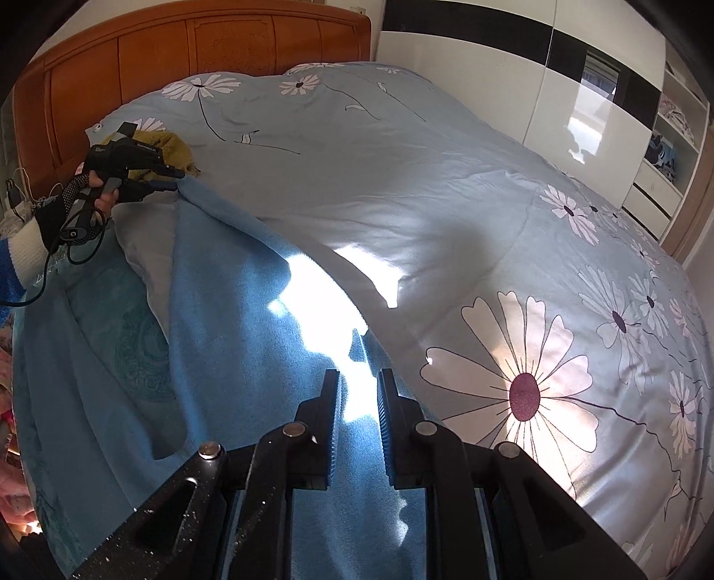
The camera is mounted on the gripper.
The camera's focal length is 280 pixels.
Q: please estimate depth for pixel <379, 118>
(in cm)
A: approximately 72.7 cm
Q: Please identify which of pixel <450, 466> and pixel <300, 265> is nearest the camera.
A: pixel <450, 466>
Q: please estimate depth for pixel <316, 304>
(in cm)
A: approximately 22.4 cm
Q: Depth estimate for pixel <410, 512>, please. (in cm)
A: approximately 12.9 cm
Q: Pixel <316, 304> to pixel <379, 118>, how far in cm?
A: approximately 79.4 cm
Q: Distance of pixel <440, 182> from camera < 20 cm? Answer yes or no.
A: no
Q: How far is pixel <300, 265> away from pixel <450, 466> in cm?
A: approximately 21.0 cm
